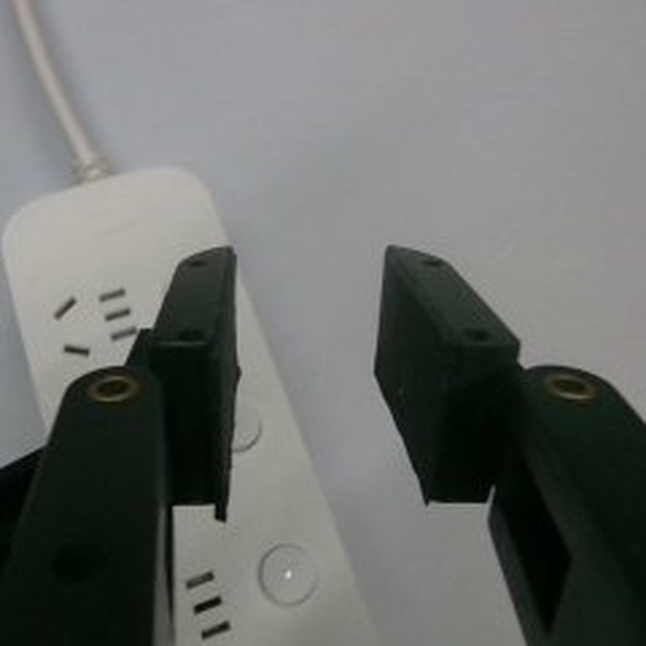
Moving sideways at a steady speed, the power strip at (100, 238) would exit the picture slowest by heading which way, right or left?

right

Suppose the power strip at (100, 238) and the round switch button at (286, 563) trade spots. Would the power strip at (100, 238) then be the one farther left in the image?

no

